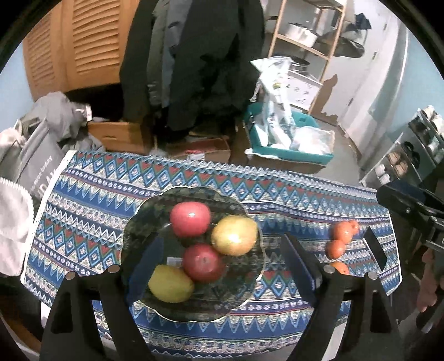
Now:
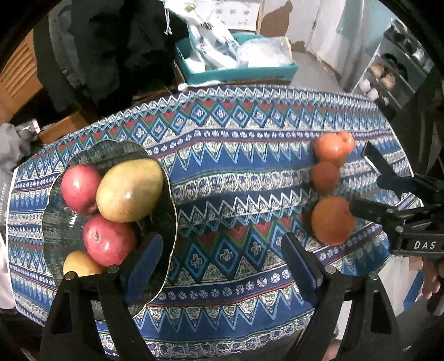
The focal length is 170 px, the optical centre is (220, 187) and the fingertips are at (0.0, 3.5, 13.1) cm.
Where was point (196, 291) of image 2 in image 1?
[254, 305]
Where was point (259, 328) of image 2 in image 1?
[286, 333]
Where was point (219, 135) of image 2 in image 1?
[283, 210]
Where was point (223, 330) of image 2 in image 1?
[265, 332]
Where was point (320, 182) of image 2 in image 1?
[332, 252]
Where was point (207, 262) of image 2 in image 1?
[266, 287]
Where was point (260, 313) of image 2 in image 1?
[289, 322]
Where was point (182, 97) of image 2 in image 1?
[261, 171]
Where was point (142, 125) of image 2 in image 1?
[230, 183]
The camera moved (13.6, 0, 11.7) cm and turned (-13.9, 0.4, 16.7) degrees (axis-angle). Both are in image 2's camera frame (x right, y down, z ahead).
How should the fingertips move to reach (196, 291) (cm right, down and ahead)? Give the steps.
Match in image 1: (254, 305)
Lens distortion: too large to triangulate
Depth by eye ~ 17.2 cm
Right of the camera ~ -2.9 cm
Down from the camera ~ 12.2 cm
From the fingertips = (right, down, depth) - fingertips = (-2.9, 12.2, 17.2) - (0.0, 3.5, 13.1) = (-2.9, 8.7, 4.1) cm
Would closing now pinch that exact spot? no
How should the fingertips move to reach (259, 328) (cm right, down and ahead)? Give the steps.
Match in image 1: (286, 333)
Lens distortion: too large to triangulate
Depth by eye ~ 14.2 cm
Right of the camera ~ 4.5 cm
Down from the camera ~ 16.3 cm
From the fingertips = (right, down, depth) - fingertips = (4.5, 16.3, 14.2) - (0.0, 3.5, 13.1) = (4.5, 12.8, 1.1) cm
Would closing now pinch that exact spot? no
